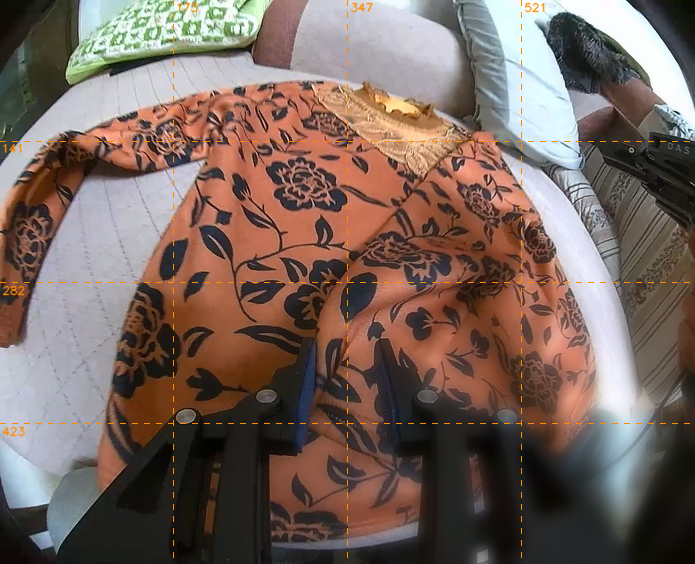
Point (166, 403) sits 110 millimetres from the camera.
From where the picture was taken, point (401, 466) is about 127 millimetres away.
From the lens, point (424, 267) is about 171 millimetres away.
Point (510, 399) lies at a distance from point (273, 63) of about 681 millimetres.
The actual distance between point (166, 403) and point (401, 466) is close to 137 millimetres.
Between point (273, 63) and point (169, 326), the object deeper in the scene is point (273, 63).
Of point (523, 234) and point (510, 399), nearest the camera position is point (510, 399).
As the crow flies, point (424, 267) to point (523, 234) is 175 millimetres.
